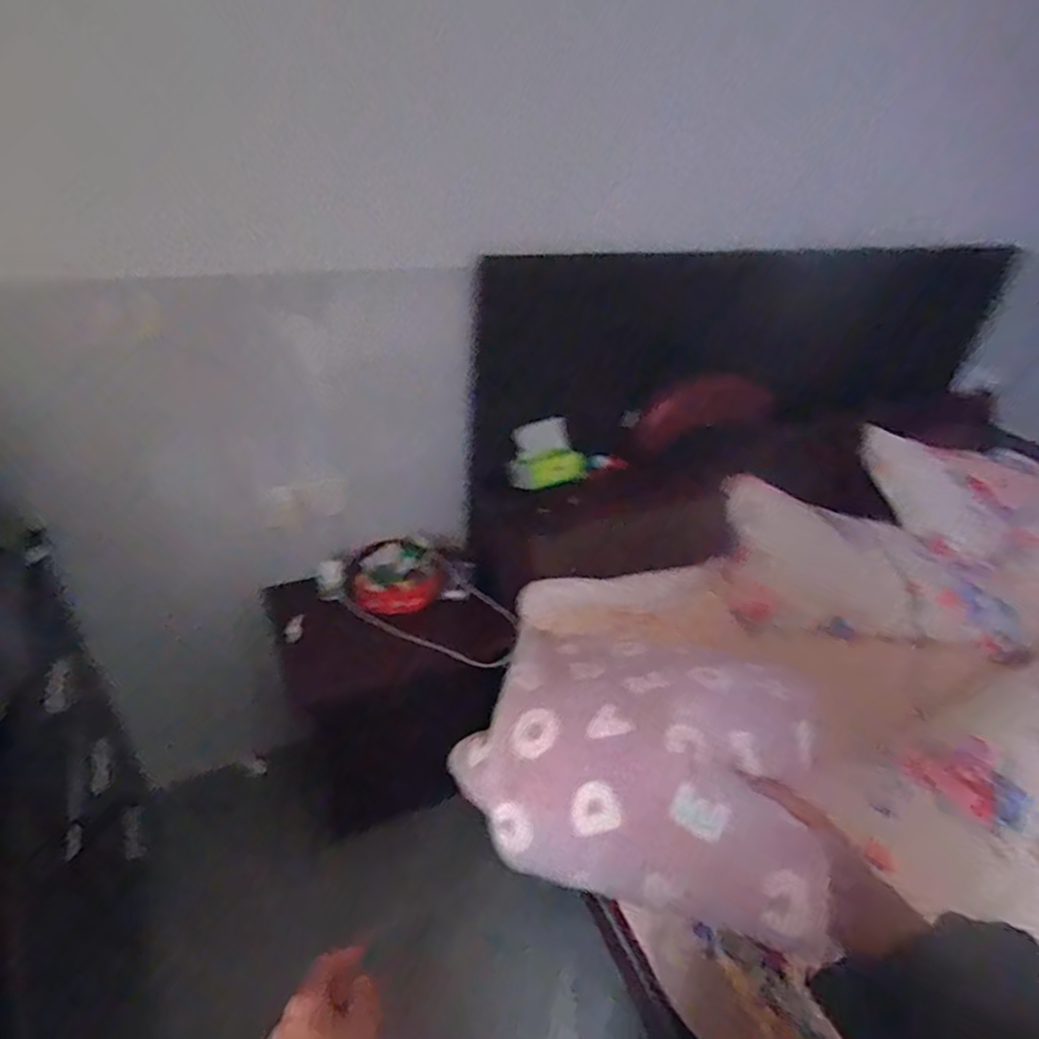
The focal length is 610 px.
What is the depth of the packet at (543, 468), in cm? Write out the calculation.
Edges: (508, 477), (587, 463)
True size ≈ 18.0 cm
Apparent size = √((587 - 508)² + (477 - 463)²) = 80 px
Distance = focal length × true size / apparent size = 610 × 18.0 / 80 = 137.2 cm
